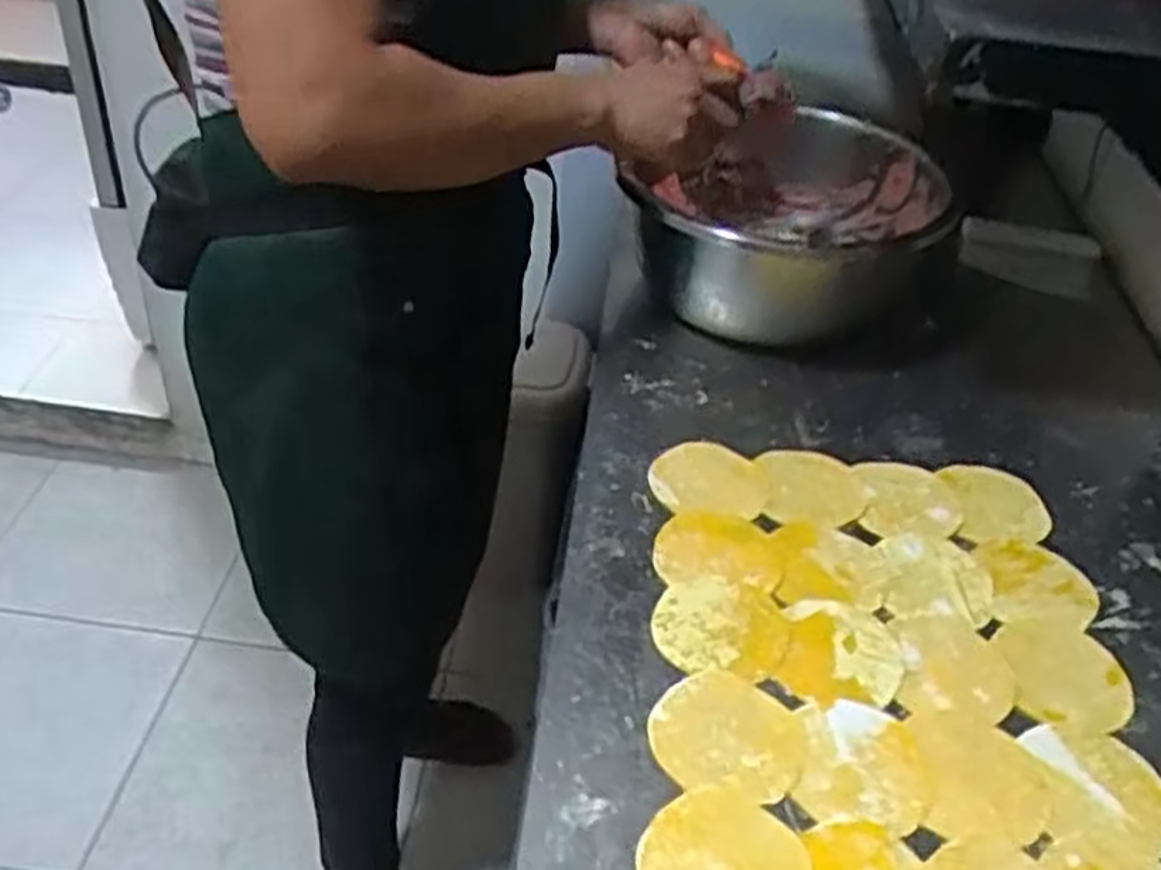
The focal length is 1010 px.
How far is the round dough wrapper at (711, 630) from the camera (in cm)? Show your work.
Opposite edges: (649, 630), (790, 630)
Real size ~ 8.7 cm
Size in pixels = 790 - 649 = 141 px
Distance = focal length * real size / size in pixels = 1010 * 8.7 / 141 = 62.3 cm
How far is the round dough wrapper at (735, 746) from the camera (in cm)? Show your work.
Opposite edges: (647, 737), (805, 737)
Real size ~ 8.8 cm
Size in pixels = 805 - 647 = 158 px
Distance = focal length * real size / size in pixels = 1010 * 8.8 / 158 = 56.3 cm
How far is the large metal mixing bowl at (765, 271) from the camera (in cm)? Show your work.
Opposite edges: (643, 273), (946, 176)
Real size ~ 27.6 cm
Size in pixels = sqrt((946 - 643)**2 + (273 - 176)**2) = 318 px
Distance = focal length * real size / size in pixels = 1010 * 27.6 / 318 = 87.7 cm
